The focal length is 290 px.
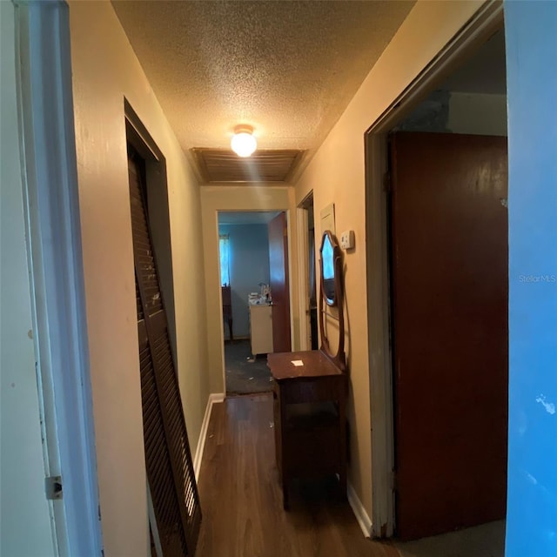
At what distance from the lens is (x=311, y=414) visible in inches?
76.4

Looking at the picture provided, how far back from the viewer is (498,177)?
147 centimetres

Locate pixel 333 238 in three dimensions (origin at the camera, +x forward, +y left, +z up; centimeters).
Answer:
(190, -36, 26)

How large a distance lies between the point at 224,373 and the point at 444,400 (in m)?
2.27

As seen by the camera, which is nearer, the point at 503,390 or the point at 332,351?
the point at 503,390

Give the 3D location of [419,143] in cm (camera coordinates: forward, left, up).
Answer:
(141, -68, 65)

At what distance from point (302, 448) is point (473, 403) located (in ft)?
3.18

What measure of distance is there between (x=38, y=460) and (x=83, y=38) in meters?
1.00

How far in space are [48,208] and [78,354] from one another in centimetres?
31

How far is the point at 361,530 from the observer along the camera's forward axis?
1.57m

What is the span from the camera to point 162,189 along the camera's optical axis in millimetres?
1613

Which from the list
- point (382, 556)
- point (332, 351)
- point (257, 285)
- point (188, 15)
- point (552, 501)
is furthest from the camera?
point (257, 285)

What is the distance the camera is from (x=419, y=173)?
1412mm

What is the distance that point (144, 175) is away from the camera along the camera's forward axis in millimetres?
1592

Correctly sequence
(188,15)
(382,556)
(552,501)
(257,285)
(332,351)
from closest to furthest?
(552,501), (188,15), (382,556), (332,351), (257,285)

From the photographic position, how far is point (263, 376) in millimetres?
3848

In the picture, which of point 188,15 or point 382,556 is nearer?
point 188,15

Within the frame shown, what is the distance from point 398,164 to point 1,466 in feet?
5.50

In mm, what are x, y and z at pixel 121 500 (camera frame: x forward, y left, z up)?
(823, 440, -622)

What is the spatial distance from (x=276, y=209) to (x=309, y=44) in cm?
203

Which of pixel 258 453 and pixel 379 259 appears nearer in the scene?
pixel 379 259

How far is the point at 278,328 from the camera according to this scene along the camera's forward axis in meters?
3.64

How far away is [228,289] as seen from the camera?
562 cm
